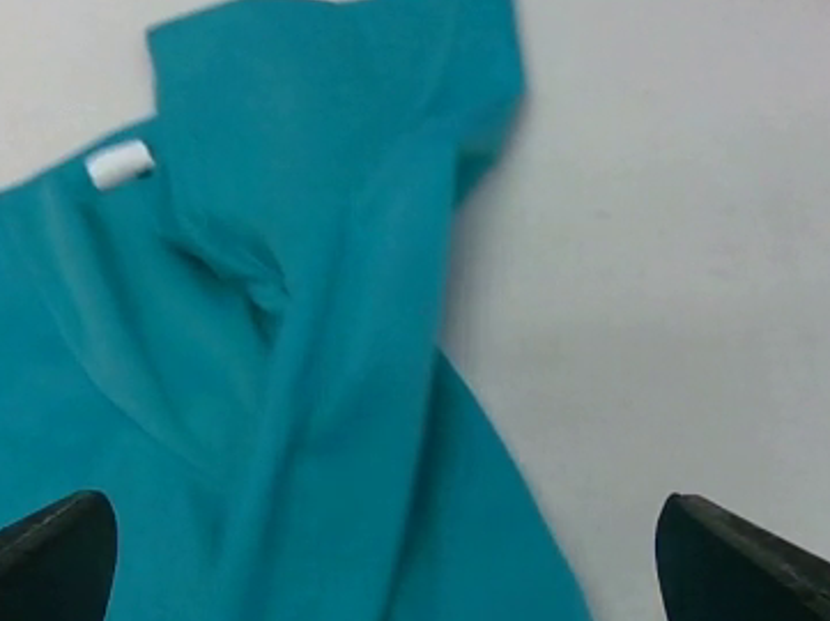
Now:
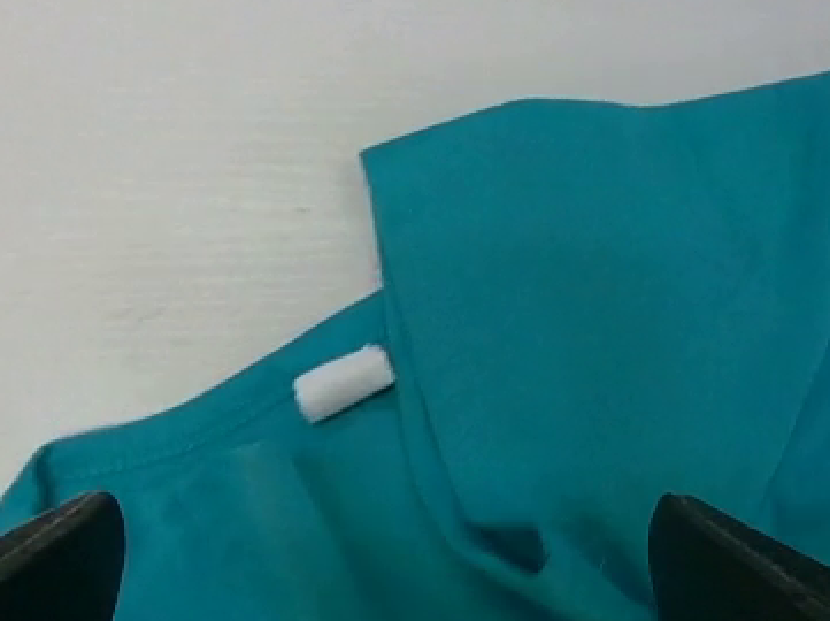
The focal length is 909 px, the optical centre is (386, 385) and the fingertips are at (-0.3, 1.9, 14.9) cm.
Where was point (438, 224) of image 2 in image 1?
[195, 75]
